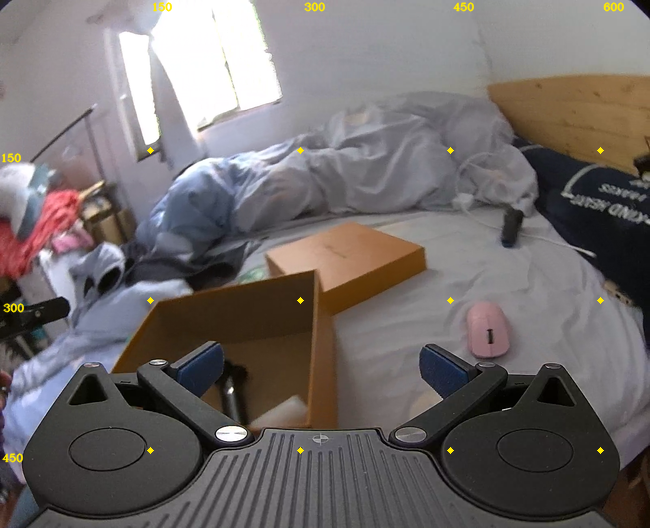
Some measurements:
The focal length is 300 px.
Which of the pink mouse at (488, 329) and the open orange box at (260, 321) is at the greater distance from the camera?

The open orange box is farther.

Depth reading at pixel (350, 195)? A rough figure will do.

89 cm from the camera.

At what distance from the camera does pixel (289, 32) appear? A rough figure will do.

About 103 cm.

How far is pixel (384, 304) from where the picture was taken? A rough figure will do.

It's about 47 cm away.

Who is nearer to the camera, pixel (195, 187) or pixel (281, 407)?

The nearer one is pixel (281, 407).

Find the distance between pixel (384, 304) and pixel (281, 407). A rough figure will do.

About 23 cm.

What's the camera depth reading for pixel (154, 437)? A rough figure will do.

5 cm or so.

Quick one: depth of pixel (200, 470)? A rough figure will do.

Approximately 5 cm.

